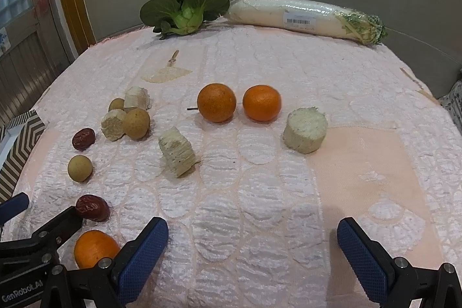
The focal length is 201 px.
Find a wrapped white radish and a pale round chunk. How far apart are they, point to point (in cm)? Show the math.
Wrapped white radish: at (306, 16), depth: about 28.1 cm
Pale round chunk: at (306, 134), depth: about 13.7 cm
Difference across the image: about 25.0 cm
Depth difference = 28.1 - 13.7 = 14.4 cm
Total distance = sqrt(difference across the image^2 + depth difference^2) = sqrt(25.0^2 + 14.4^2) = 28.9 cm
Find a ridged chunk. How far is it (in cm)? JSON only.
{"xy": [177, 152], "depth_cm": 12.2}
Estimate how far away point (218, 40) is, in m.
0.295
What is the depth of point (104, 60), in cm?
30.6
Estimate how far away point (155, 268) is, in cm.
9.9
